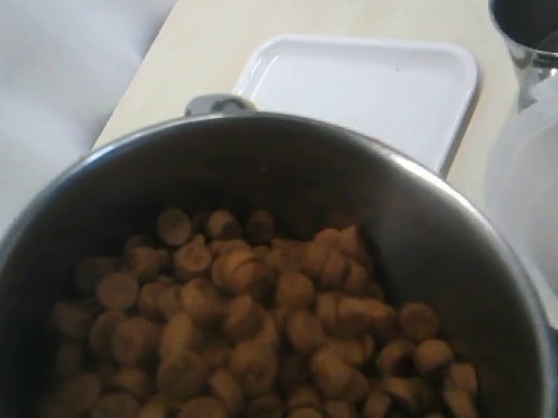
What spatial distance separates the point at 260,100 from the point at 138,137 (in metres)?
0.362

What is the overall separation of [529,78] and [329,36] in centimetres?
17.7

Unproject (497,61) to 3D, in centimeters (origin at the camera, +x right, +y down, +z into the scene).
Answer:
(13.6, -9.2, 35.2)

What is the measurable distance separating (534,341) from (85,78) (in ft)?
1.698

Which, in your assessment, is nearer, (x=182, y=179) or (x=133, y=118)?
(x=182, y=179)

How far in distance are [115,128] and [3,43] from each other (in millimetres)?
123

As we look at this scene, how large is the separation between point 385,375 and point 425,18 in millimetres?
354

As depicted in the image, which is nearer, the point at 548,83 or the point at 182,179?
the point at 182,179

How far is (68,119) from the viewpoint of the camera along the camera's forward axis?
20.56 inches

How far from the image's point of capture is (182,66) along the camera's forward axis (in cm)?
52.3

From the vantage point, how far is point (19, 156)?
1.623ft

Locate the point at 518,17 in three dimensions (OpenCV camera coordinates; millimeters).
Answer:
(128, -103, 303)

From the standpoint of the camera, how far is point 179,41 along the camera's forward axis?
54.1 centimetres

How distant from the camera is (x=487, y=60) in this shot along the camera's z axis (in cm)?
35.5

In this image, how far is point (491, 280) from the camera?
0.281ft

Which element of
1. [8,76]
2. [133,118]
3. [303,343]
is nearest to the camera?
[303,343]

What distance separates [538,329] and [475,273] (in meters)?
0.013

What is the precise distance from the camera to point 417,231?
9.7cm

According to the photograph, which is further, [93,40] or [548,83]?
[93,40]

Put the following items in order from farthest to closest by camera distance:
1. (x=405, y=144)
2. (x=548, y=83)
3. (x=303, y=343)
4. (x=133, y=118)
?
(x=133, y=118) → (x=405, y=144) → (x=548, y=83) → (x=303, y=343)

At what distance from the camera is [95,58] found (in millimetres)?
527

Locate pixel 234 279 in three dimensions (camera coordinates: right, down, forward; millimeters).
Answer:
(-8, 12, 94)

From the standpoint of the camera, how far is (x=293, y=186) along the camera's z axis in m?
0.106
